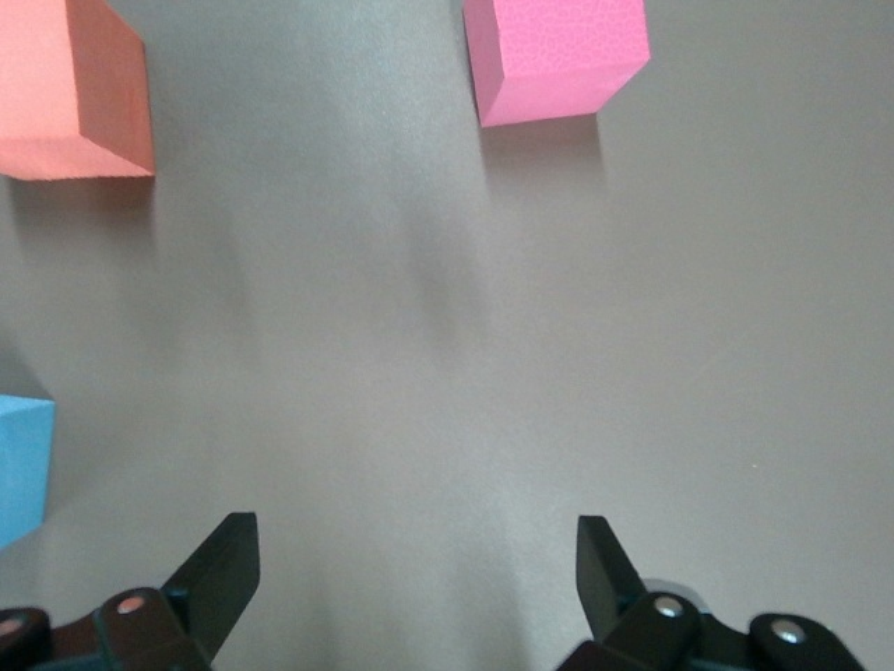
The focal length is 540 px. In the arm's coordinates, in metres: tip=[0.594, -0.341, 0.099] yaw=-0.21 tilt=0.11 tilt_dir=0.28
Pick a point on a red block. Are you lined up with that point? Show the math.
Red block: at (73, 62)
Spot straight below the gripper: (409, 459)
Error right in the picture ~ -0.119 m
Error up in the picture ~ 0.164 m
Picture right, in the arm's axes = (cos(yaw), sin(yaw)) = (cos(-0.21), sin(-0.21)) = (0.978, -0.208)
Picture up, in the arm's axes = (-sin(yaw), cos(yaw)) = (0.208, 0.978)
Move = error right * picture right + error up * picture up = -0.119 * (0.978, -0.208) + 0.164 * (0.208, 0.978) = (-0.082, 0.185) m
Goal = tip + move = (0.594, -0.341) + (-0.082, 0.185) = (0.512, -0.156) m
Length of the move = sqrt((-0.082)**2 + 0.185**2) = 0.202 m
Lined up (within 0.02 m)? 0.202 >= 0.02, so no
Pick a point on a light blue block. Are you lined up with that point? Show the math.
Light blue block: at (25, 418)
Spot straight below the gripper: (409, 459)
Error right in the picture ~ -0.169 m
Error up in the picture ~ 0.029 m
Picture right, in the arm's axes = (cos(yaw), sin(yaw)) = (cos(-0.21), sin(-0.21)) = (0.978, -0.208)
Picture up, in the arm's axes = (-sin(yaw), cos(yaw)) = (0.208, 0.978)
Move = error right * picture right + error up * picture up = -0.169 * (0.978, -0.208) + 0.029 * (0.208, 0.978) = (-0.159, 0.064) m
Goal = tip + move = (0.594, -0.341) + (-0.159, 0.064) = (0.435, -0.277) m
Length of the move = sqrt((-0.159)**2 + 0.064**2) = 0.171 m
Lined up (within 0.02 m)? 0.171 >= 0.02, so no
